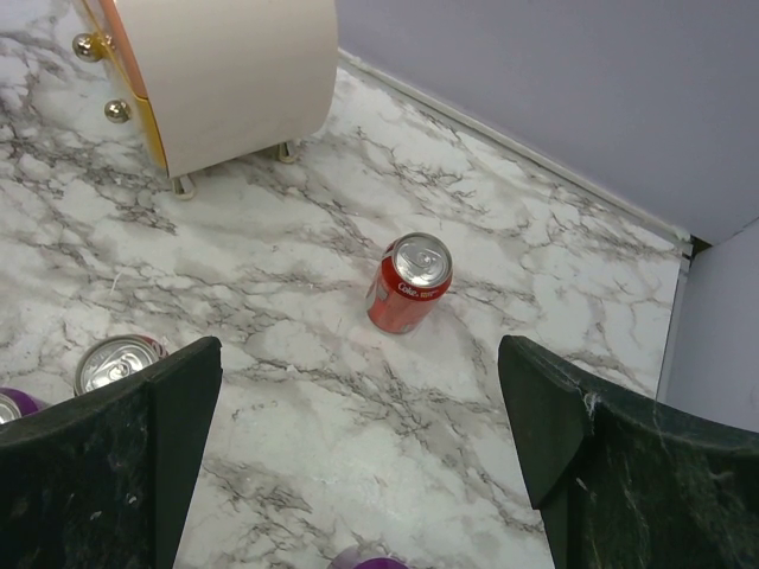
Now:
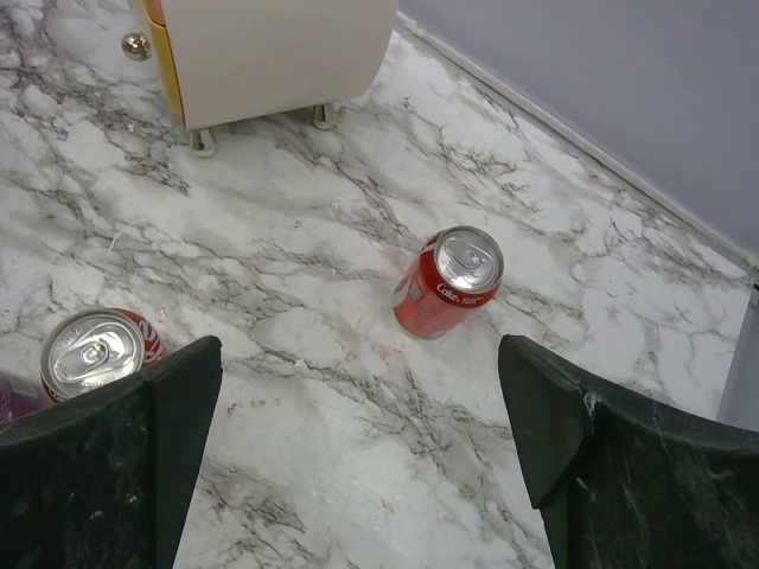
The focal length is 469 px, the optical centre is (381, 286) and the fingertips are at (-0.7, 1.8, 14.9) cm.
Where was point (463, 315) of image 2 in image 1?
[425, 309]
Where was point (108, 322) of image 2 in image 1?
[127, 345]
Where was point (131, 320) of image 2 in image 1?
[145, 342]
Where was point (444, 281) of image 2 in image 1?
[403, 280]
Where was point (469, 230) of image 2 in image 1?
[419, 236]
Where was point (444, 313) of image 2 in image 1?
[409, 309]
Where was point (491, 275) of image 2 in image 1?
[443, 271]
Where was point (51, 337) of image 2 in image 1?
[80, 363]
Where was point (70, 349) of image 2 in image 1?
[98, 370]
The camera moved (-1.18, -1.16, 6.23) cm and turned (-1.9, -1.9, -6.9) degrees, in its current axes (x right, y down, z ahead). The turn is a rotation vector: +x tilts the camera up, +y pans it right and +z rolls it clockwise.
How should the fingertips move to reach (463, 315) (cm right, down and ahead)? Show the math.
Match in image 1: (425, 309)
Lens distortion: small
Without the rotation = (425, 309) rotated by (1.9, 1.9, 6.9) degrees = (438, 300)
Parallax in x = 438 - 463 = -25 px
Pixels from centre = 438 - 381 = 57 px
Depth = (focal length × move right - pixels from centre × move ahead) / parallax = (469 × (-1.18) - 57 × 6.23) / (-25) = (-553.42 - 355.11) / (-25) = -908.53 / (-25) = 36.3 cm
Right of the camera = (x - centre x) × depth / focal length = (463 - 381) × 36.3 / 469 = 6.3 cm
Down from the camera = (y - centre y) × depth / focal length = (315 - 286) × 36.3 / 469 = 2.2 cm
Offset = (right, down, depth) - fingertips = (6.3, 2.2, 36.3) - (-0.7, 1.8, 14.9) = (7.0, 0.4, 21.4) cm
Would closing now pinch that exact spot? no
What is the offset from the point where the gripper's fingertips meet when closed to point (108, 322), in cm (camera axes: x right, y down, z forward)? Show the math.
Match in image 1: (127, 345)
Lens distortion: small
Without the rotation = (127, 345) rotated by (1.9, 1.9, 6.9) degrees = (143, 299)
Parallax in x = 143 - 108 = 35 px
Pixels from centre = 143 - 381 = -238 px
Depth = (focal length × move right - pixels from centre × move ahead) / parallax = (469 × (-1.18) - (-238) × 6.23) / 35 = (-553.42 - (-1482.74)) / 35 = 929.32 / 35 = 26.6 cm
Right of the camera ≈ -15.7 cm
Down from the camera ≈ 2.0 cm
Offset = (right, down, depth) - fingertips = (-15.7, 2.0, 26.6) - (-0.7, 1.8, 14.9) = (-15.0, 0.2, 11.7) cm
Would closing now pinch that exact spot? no
